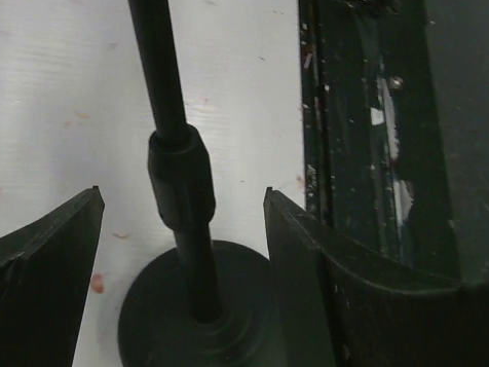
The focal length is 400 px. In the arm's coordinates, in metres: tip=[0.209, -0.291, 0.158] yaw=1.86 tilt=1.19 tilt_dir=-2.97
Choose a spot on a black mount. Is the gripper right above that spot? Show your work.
Black mount: pixel (200, 330)
Going straight down, the gripper lands at: (182, 201)
Offset right in the picture ≈ 0.032 m
Offset up in the picture ≈ -0.056 m
Picture right, in the arm's axes = (cos(yaw), sin(yaw)) = (cos(1.86), sin(1.86)) = (-0.285, 0.958)
Picture up, in the arm's axes = (-sin(yaw), cos(yaw)) = (-0.958, -0.285)
Move = offset right × picture right + offset up × picture up = 0.032 × (-0.285, 0.958) + (-0.056) × (-0.958, -0.285) = (0.045, 0.047) m
New position = tip + move = (0.209, -0.291) + (0.045, 0.047) = (0.254, -0.244) m
Distance to move = √(0.045² + 0.047²) = 0.065 m
Lined up (within 0.02 m)? 0.065 ≥ 0.02, so no
